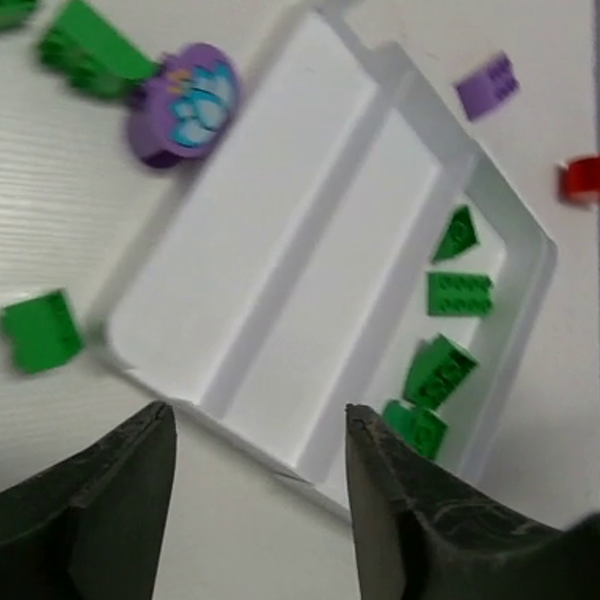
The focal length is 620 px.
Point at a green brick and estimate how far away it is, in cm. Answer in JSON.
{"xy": [43, 332], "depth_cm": 26.8}
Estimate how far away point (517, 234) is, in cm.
49.3
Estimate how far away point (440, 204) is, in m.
0.436
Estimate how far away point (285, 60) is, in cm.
37.7
